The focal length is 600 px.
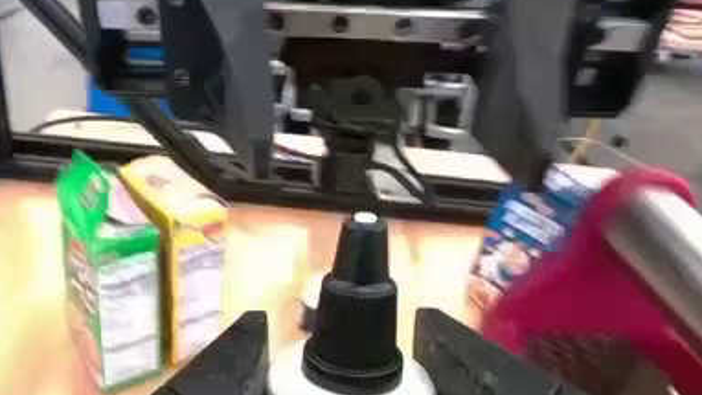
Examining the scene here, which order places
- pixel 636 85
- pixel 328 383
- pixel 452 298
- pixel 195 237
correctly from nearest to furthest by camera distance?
pixel 328 383, pixel 636 85, pixel 195 237, pixel 452 298

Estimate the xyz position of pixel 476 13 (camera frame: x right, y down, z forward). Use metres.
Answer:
(0.038, -0.057, 0.194)

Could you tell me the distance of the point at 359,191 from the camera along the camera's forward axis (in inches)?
24.51

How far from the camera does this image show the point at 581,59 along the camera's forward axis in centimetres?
20.4

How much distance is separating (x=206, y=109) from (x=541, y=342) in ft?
0.435

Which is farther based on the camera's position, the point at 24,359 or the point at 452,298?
the point at 452,298

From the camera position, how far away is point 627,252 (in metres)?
0.176

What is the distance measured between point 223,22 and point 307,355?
97 millimetres

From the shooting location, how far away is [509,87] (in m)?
0.158

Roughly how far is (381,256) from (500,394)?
2.7 centimetres

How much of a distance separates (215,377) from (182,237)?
0.290 meters

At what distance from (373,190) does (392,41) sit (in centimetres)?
43.4

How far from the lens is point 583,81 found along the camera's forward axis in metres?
0.214

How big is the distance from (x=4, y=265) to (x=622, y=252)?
46.2 centimetres

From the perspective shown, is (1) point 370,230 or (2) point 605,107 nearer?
(1) point 370,230

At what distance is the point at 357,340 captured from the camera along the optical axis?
0.086m

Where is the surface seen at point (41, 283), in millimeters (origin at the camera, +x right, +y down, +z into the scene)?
(-250, 69, 447)

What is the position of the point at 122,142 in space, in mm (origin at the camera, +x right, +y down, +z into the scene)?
(-256, -62, 639)

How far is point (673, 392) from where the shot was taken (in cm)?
19.3

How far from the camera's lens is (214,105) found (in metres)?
0.181

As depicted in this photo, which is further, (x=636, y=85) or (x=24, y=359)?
(x=24, y=359)

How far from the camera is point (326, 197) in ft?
2.026

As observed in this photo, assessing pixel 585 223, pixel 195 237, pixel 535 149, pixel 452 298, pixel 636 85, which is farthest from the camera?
pixel 452 298
